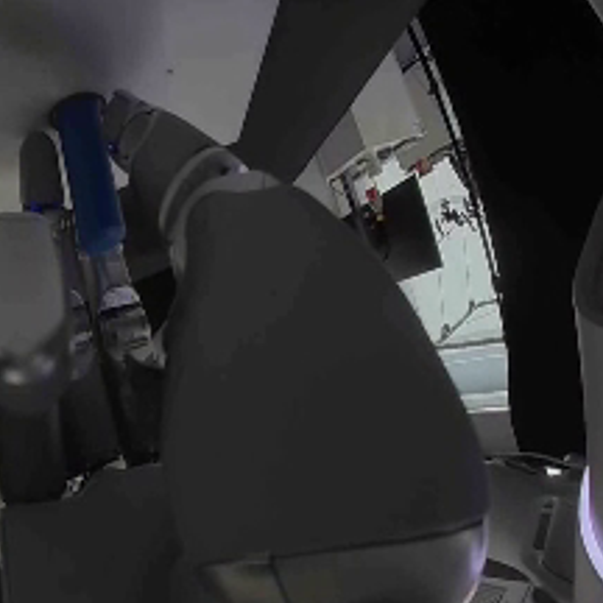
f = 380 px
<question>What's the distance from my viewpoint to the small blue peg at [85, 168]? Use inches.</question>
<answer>It's 4.0 in away.</answer>
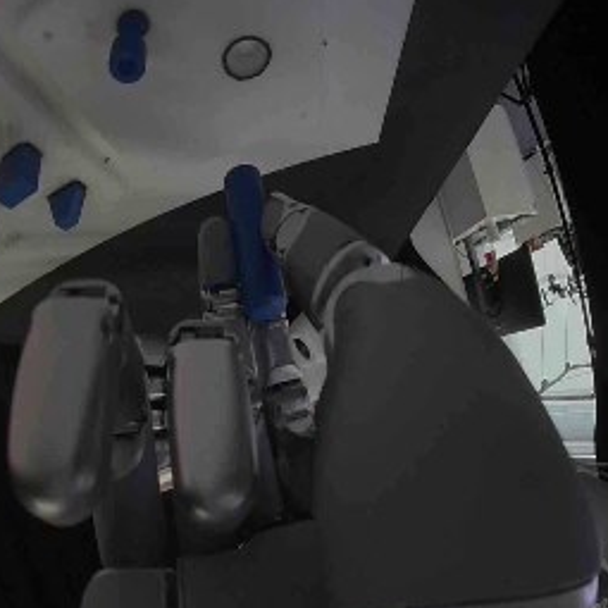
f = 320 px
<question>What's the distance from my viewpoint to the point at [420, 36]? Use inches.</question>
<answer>It's 5.8 in away.</answer>
